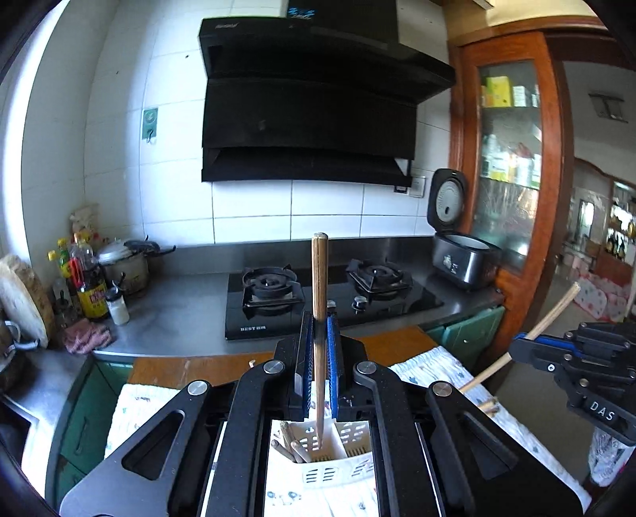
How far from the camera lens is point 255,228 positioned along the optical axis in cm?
99.6

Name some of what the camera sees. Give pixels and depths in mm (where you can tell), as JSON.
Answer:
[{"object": "brown chopstick", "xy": [319, 278], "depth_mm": 109}, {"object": "pot", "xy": [127, 267], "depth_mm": 681}, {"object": "wooden glass-door cabinet", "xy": [513, 159]}, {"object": "rice cooker", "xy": [461, 263], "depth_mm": 885}, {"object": "black gas hob", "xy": [330, 298]}, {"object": "white slotted utensil holder", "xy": [338, 469]}]

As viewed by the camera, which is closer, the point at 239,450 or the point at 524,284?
the point at 239,450

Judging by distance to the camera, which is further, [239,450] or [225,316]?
[225,316]

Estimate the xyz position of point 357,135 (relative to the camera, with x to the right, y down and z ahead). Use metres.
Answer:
(0.144, -0.484, 0.885)

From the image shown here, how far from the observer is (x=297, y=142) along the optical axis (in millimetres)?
834

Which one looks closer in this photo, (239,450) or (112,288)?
(239,450)

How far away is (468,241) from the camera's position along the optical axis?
968mm

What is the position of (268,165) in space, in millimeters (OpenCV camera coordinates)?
(-198, -345, 867)

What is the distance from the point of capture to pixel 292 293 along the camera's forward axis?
0.81 m

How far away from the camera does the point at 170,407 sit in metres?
0.05

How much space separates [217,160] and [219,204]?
0.605ft

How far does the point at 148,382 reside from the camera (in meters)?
0.39

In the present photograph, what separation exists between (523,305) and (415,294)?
0.53m

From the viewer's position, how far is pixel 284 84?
0.73m

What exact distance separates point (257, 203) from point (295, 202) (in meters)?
0.16

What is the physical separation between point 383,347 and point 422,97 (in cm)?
98.4

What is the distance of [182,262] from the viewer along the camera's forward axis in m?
0.92
